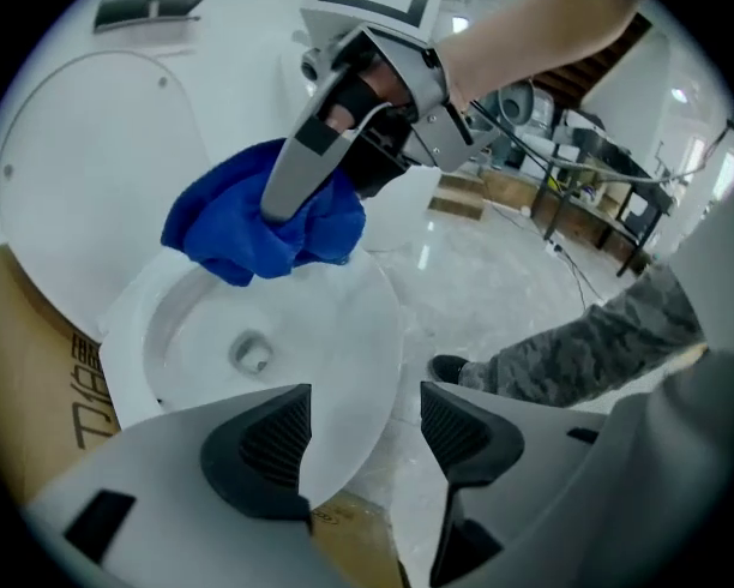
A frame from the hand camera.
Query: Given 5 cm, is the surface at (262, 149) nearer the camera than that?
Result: No.
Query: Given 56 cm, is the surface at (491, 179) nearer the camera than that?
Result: No.
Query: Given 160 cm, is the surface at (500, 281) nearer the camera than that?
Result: Yes.
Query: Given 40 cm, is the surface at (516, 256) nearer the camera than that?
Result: No.
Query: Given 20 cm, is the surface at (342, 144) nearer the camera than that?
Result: Yes.
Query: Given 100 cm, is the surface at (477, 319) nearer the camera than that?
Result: Yes.
